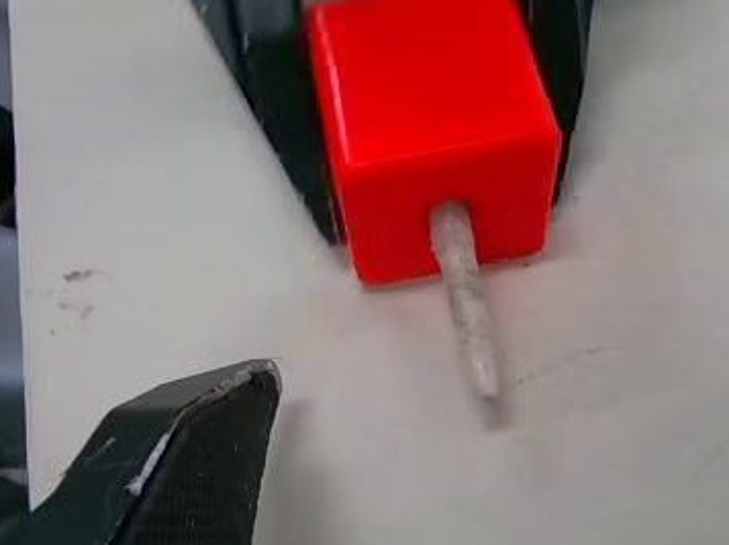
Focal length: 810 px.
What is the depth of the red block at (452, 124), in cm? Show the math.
Real span ≈ 2.8 cm
Opposite edges: (328, 149), (551, 105)
Span in the image = √((551 − 328)² + (149 − 105)²) = 227 px
Distance from the camera = focal length × real span ÷ span in the image = 810 × 2.8 ÷ 227 = 10.0 cm
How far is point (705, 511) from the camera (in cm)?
10.1
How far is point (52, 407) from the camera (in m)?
0.112
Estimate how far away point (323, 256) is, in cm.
12.1
